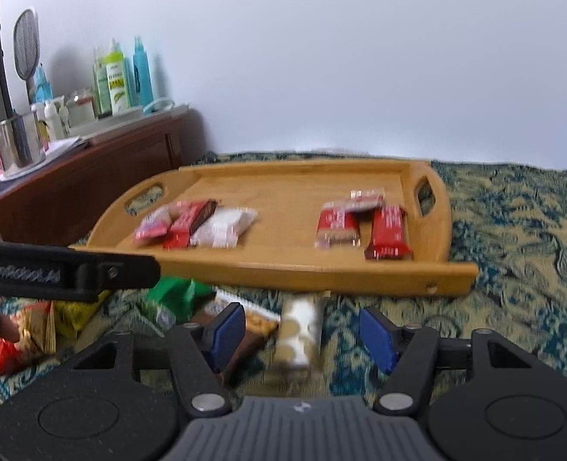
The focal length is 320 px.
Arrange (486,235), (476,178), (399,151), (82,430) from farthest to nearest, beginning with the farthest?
(399,151) > (476,178) > (486,235) > (82,430)

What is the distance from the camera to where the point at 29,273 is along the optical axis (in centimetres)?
10.5

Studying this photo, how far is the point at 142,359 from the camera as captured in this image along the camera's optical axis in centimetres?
8.0

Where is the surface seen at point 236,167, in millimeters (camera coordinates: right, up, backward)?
(-71, 94, -472)

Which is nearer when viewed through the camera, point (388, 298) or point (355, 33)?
point (388, 298)

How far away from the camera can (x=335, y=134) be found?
2.100 ft

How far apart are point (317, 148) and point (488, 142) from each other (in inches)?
14.09

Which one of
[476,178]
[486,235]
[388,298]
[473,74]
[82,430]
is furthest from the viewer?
[473,74]

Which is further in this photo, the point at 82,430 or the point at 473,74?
the point at 473,74

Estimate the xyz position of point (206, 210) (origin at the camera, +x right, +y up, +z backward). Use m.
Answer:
(-0.084, 0.021, -0.345)

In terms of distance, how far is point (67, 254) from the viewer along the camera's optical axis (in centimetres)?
11.6

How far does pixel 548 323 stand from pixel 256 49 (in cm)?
68.0

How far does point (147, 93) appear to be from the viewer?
0.685m

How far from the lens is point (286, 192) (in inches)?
15.40

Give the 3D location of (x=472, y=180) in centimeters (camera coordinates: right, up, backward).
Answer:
(27.0, 7.3, -40.2)

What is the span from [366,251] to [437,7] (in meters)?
0.524

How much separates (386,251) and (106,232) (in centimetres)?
29.2

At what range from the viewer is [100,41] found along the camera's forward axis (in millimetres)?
723

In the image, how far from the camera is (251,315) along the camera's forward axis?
0.700 feet

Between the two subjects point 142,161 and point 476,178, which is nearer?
point 476,178

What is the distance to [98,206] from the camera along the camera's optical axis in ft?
1.617

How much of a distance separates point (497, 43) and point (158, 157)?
2.344ft

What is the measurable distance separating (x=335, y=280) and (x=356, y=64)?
1.654 feet
